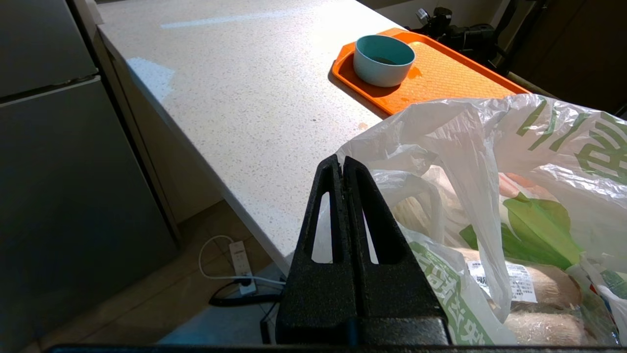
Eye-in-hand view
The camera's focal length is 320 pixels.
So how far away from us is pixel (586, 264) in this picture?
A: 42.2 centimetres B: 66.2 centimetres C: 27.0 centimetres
C
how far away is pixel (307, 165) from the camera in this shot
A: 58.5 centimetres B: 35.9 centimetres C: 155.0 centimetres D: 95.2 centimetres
B
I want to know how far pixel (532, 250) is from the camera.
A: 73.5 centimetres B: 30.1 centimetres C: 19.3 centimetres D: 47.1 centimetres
B
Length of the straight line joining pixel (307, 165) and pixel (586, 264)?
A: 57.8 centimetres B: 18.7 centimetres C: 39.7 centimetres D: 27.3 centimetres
D
